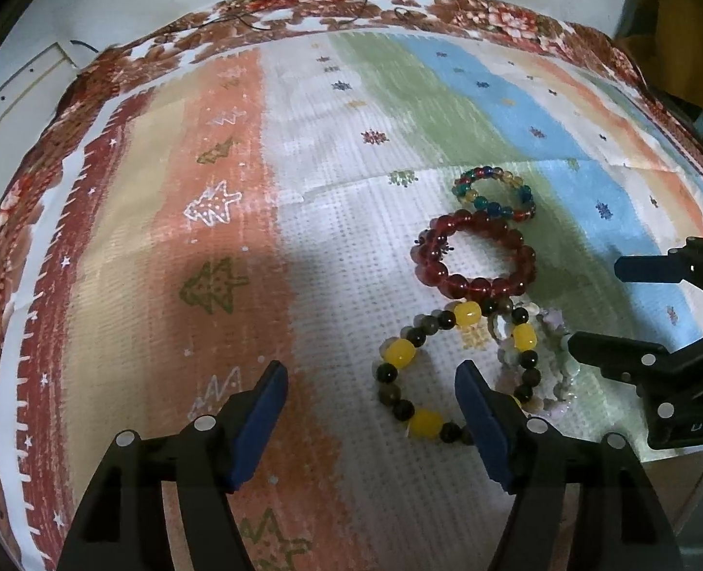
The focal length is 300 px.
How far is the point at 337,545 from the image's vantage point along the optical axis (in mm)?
91

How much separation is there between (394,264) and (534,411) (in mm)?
112

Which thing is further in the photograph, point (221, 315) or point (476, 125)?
point (476, 125)

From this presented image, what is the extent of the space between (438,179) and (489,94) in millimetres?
212

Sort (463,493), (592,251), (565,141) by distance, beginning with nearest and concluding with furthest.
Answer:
(463,493) < (592,251) < (565,141)

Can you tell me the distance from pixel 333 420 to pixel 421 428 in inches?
1.54

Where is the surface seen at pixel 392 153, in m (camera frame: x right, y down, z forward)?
(0.031, -0.103, 0.216)

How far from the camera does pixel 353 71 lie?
30.1cm

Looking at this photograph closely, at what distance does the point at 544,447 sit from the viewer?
0.188ft

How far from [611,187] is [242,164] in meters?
0.36

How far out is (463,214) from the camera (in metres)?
0.18

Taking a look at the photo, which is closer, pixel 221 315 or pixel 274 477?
pixel 274 477

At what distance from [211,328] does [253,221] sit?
7.4 cm

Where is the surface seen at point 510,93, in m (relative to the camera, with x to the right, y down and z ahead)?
(0.208, -0.260, 0.295)

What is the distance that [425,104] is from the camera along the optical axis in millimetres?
261

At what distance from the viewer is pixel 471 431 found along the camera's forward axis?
0.09m

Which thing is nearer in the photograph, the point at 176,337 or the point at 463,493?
the point at 463,493

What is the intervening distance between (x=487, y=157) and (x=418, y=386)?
0.20m

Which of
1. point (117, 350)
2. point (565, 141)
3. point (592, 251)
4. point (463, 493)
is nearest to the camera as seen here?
point (463, 493)

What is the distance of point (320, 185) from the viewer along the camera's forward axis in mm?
196

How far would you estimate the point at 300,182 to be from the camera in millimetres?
198

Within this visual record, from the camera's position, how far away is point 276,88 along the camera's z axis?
10.97 inches

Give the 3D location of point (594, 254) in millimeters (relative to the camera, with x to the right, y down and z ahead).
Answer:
(186, -26, 172)
